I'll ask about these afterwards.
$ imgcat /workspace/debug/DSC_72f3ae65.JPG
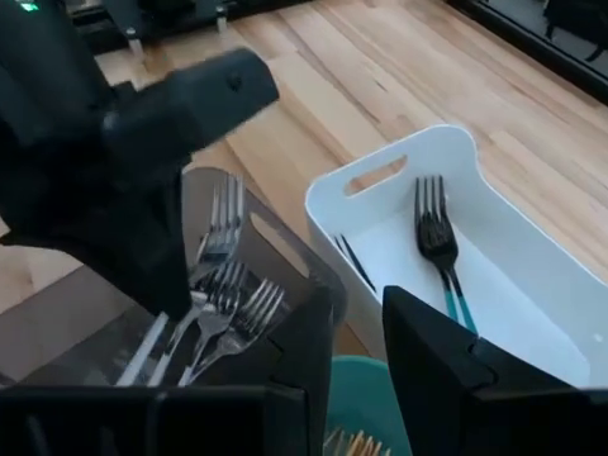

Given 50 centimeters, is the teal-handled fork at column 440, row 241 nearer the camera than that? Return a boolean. True
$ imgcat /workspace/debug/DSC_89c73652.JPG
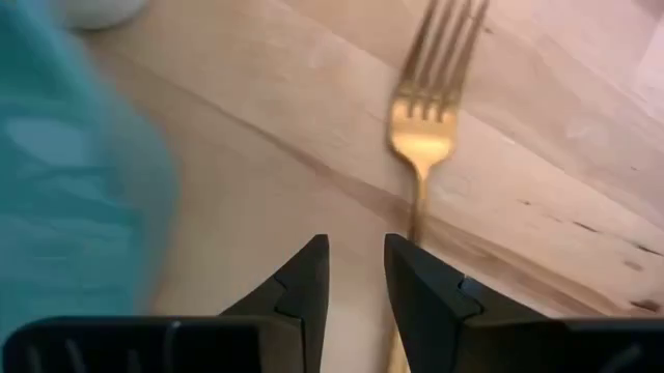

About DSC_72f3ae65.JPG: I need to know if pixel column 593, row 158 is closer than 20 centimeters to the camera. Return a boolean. False
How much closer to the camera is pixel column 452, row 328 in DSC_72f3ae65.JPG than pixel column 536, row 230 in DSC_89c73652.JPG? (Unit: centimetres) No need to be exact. 7 centimeters
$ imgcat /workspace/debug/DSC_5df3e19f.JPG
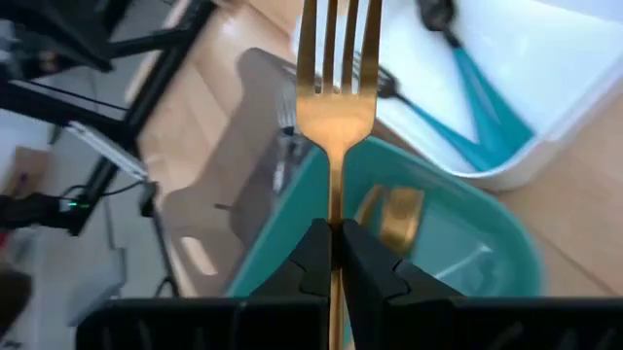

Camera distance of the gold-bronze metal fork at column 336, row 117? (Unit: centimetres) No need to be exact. Approx. 11 centimeters
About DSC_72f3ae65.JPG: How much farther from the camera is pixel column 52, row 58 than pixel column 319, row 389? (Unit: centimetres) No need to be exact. Approx. 7 centimeters
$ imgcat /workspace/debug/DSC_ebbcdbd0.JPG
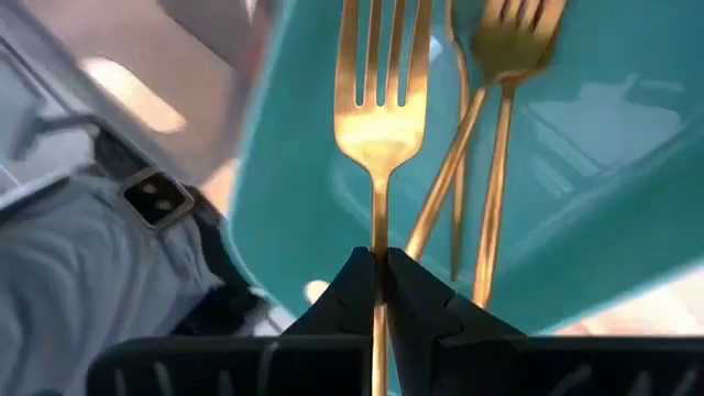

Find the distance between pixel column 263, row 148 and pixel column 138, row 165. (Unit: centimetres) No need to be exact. Approx. 21 centimeters
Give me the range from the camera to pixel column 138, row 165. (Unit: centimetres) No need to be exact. Approx. 30 centimeters
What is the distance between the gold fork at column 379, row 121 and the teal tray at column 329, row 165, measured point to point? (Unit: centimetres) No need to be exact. Approx. 11 centimeters
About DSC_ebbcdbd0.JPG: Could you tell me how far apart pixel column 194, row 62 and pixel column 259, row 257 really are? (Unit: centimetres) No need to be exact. Approx. 13 centimeters
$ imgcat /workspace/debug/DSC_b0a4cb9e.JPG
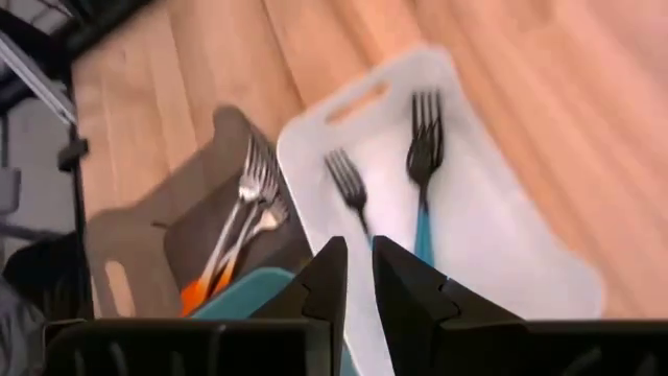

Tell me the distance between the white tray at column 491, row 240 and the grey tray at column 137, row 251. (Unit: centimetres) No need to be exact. Approx. 34 centimeters
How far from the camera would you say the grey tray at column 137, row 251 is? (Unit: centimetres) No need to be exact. Approx. 36 centimeters
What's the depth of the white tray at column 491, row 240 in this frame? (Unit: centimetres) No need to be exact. Approx. 26 centimeters
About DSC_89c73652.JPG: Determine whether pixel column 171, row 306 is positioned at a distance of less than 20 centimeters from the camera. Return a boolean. True
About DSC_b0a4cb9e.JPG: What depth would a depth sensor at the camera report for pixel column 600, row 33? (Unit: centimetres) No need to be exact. Approx. 27 centimeters
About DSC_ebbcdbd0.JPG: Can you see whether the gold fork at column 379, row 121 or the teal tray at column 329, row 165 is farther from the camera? The teal tray
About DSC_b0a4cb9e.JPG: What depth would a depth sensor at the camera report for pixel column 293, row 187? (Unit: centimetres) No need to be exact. Approx. 25 centimeters
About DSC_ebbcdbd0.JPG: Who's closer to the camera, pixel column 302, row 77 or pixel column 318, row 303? Pixel column 318, row 303
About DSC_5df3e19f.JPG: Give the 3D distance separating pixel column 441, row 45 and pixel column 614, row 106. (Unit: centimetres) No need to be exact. Approx. 12 centimeters
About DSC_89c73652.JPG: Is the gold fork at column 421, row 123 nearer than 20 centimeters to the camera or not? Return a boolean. True
